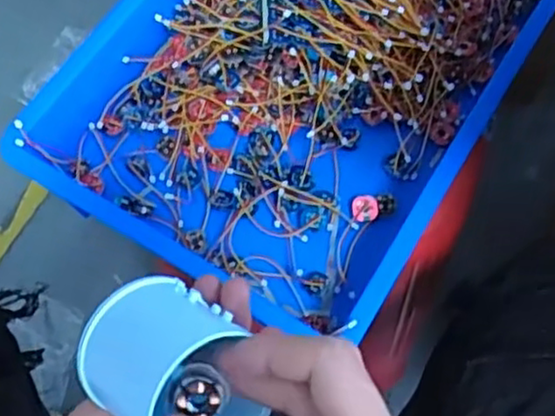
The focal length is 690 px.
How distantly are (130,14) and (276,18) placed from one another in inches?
4.46

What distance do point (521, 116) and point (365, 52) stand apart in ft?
2.051

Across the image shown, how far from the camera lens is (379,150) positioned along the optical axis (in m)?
0.563

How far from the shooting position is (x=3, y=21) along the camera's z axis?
3.712ft

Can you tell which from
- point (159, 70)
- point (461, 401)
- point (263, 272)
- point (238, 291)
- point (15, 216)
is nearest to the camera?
point (238, 291)

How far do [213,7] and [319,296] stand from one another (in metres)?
0.254

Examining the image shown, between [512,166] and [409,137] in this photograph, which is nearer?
[409,137]

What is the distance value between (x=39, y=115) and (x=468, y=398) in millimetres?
358

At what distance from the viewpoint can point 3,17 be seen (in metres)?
1.131

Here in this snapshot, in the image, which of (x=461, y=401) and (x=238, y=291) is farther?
(x=461, y=401)

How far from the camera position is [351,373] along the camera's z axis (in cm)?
21.0

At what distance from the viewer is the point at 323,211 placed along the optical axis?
0.542 metres

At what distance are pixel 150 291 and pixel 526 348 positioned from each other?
265 mm

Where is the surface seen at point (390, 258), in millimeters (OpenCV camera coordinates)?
(76, 34, 463)

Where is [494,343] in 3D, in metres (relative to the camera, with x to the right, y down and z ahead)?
(0.139, 0.087, 0.441)

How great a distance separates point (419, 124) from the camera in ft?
1.841

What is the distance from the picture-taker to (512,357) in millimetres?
426

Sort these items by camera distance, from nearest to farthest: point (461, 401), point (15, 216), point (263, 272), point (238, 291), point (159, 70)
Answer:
point (238, 291)
point (461, 401)
point (263, 272)
point (159, 70)
point (15, 216)

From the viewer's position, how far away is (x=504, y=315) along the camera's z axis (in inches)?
17.55

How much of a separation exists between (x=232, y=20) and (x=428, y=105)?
17.3cm

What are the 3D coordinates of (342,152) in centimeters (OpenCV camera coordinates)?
(5.3, -4.6, 56.4)

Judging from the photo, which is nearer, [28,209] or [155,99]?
[155,99]

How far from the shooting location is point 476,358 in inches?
17.49
